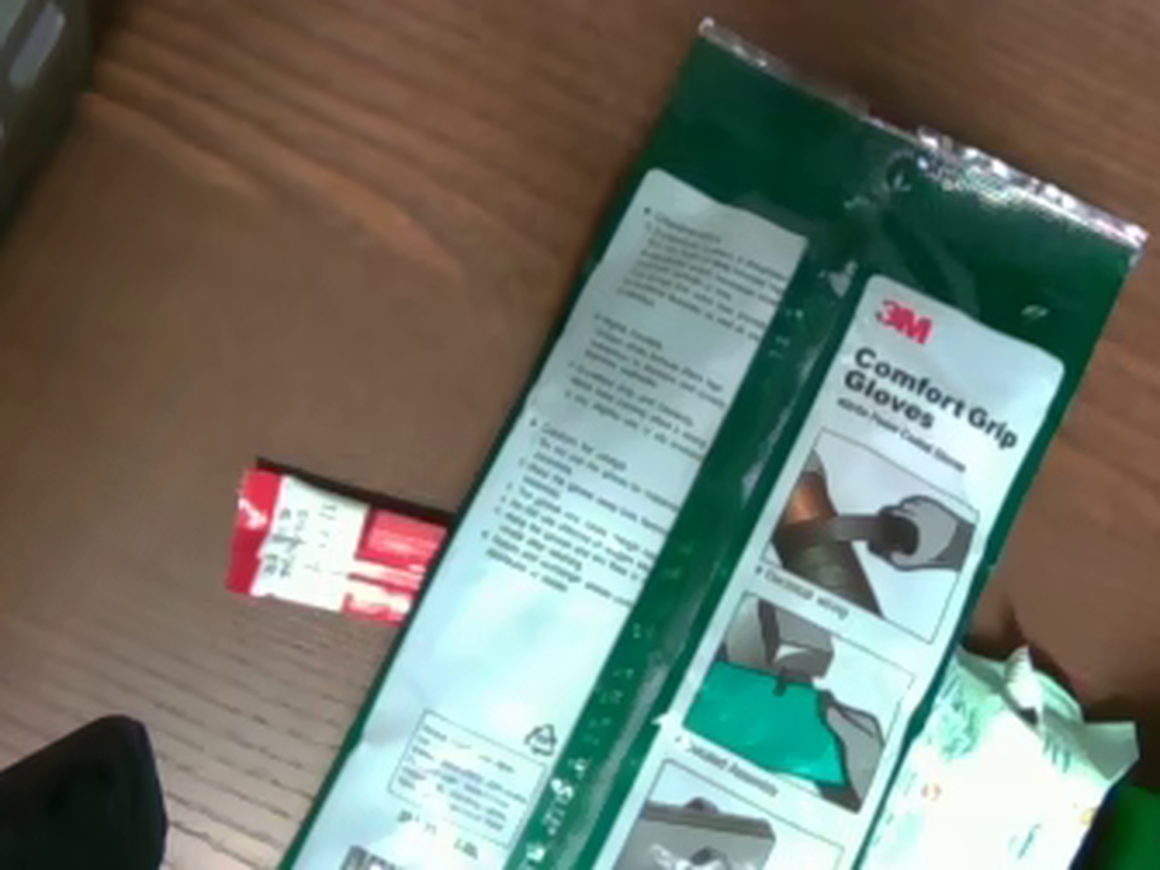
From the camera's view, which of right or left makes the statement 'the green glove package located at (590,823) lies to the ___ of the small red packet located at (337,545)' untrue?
Left
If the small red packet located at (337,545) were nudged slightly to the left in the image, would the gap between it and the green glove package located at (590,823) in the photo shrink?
No
